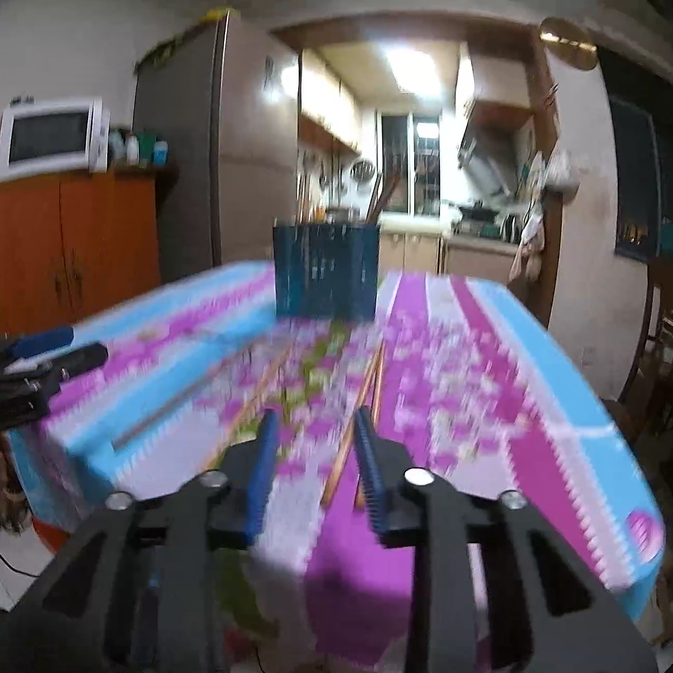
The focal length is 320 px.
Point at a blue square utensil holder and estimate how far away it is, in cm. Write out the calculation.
Pixel: (325, 265)
Edge pixels: (275, 268), (377, 273)
Size in the image = √((377 − 275)² + (273 − 268)²) = 102 px
True size ≈ 14.0 cm
Distance from the camera = focal length × true size ÷ size in the image = 320 × 14.0 ÷ 102 = 43.9 cm
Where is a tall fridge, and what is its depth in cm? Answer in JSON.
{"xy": [221, 108], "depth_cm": 86.1}
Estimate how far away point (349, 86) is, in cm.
245.1
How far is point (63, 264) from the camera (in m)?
0.71
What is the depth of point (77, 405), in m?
0.24
